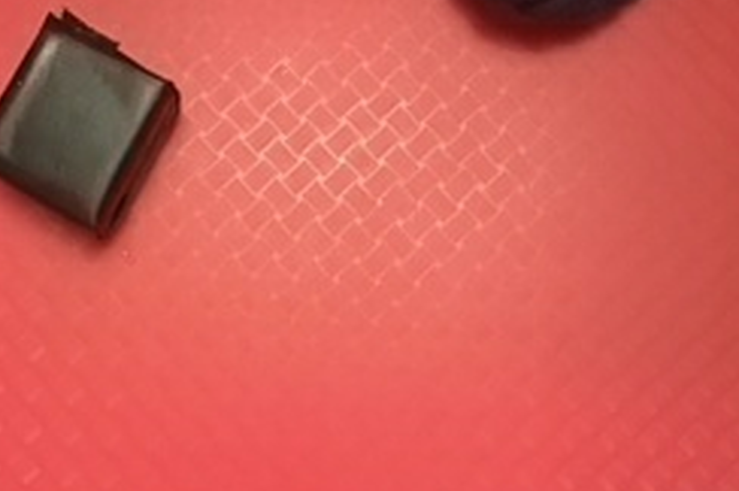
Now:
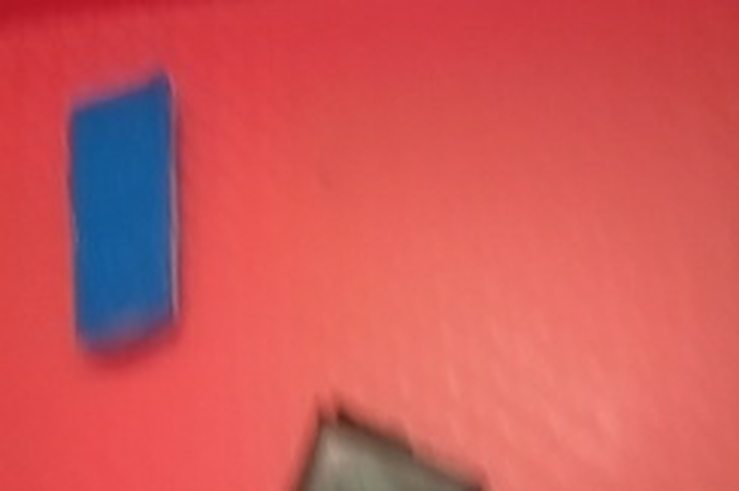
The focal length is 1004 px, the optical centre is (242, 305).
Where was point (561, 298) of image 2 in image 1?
out of view
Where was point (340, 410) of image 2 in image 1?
[75, 31]
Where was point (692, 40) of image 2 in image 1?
out of view
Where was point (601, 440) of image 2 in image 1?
[281, 80]
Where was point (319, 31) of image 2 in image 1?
out of view
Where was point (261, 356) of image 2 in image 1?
out of view
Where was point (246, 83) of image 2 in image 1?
out of view
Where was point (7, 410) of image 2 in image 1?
out of view
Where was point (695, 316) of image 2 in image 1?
out of view
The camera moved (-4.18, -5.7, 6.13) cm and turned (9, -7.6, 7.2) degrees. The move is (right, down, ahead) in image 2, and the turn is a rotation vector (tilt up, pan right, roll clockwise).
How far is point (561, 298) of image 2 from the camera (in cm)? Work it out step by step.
Same point in image 1: out of view, so can't triangulate
Depth by eye ~ 25.5 cm
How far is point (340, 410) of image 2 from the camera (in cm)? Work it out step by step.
Same point in image 1: (75, 31)
Lens distortion: small
Without the rotation = (75, 31) rotated by (-9, 7.6, -7.2) degrees = (191, 211)
Shift in y = 211 - 410 = -199 px
Pixels from centre = 211 - 305 = -94 px
Depth = (focal length * move down - pixels from centre * move ahead) / shift = (1004 * (-5.7) - (-94) * 6.13) / (-199) = (-5722.8 - (-576.22)) / (-199) = -5146.58 / (-199) = 25.9 cm
